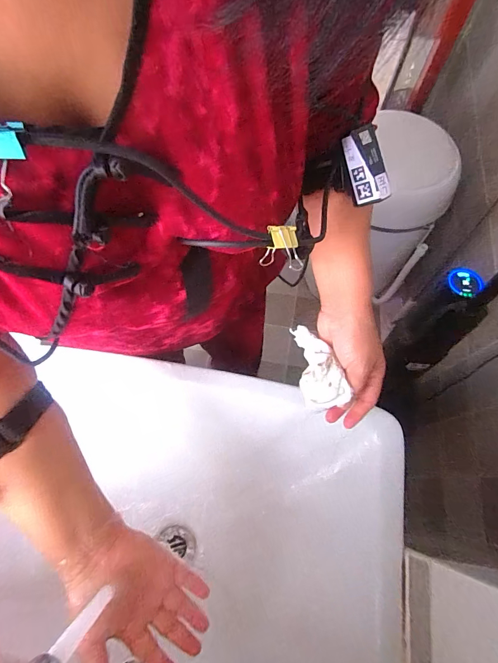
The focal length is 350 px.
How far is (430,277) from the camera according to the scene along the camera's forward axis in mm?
1111

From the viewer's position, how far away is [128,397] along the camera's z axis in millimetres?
495

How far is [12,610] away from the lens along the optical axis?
18.28 inches

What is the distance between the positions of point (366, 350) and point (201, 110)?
0.275m

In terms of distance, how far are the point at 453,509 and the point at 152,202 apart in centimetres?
101.5

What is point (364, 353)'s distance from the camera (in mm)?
372

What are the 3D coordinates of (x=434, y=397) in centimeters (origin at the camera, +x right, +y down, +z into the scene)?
(52.9, 18.8, 99.6)

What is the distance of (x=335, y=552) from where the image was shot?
0.482 metres

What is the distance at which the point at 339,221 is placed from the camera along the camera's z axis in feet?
1.198

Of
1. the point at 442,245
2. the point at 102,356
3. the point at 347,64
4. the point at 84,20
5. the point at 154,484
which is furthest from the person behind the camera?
the point at 442,245

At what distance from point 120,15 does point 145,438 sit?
481 mm

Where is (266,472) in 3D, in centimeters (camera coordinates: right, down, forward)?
(2.7, 22.0, 55.1)

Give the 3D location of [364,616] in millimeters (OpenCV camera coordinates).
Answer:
(142, 350, 434)

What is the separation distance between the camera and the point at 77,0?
144 millimetres

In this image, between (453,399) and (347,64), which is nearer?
(347,64)

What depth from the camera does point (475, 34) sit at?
3.828 ft

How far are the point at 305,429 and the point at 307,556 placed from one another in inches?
6.81

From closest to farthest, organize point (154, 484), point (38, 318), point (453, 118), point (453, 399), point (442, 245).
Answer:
point (38, 318)
point (154, 484)
point (453, 399)
point (442, 245)
point (453, 118)

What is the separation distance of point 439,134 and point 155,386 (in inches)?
37.77

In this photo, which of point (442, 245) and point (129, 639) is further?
point (442, 245)

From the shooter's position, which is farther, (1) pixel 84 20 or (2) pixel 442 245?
(2) pixel 442 245

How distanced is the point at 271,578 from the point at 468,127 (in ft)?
4.545

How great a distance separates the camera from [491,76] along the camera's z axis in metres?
1.059
